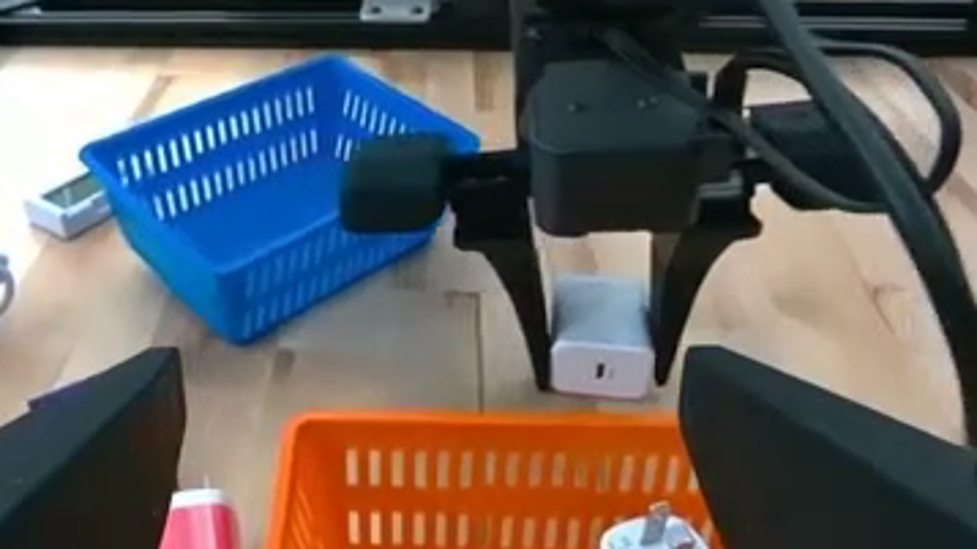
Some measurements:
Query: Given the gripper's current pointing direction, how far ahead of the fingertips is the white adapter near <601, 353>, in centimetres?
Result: 19.8 centimetres
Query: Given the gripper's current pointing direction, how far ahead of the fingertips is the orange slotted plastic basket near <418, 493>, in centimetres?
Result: 12.9 centimetres
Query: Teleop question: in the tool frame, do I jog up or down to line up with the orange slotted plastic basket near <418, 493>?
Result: down
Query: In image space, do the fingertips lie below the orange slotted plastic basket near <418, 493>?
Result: no
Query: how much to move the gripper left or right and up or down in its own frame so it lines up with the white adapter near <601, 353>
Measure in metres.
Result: 0.080 metres right, 0.103 metres down
